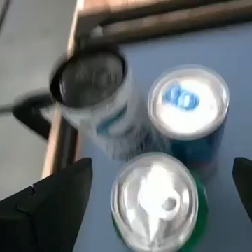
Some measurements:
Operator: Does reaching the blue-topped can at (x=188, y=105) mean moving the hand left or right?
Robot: Right, judging by the image.
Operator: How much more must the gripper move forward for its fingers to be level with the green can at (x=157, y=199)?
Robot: Roughly 1.4 centimetres ahead of the tips.
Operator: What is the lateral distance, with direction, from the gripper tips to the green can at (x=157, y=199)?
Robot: Just about 0.1 centimetres to the left.
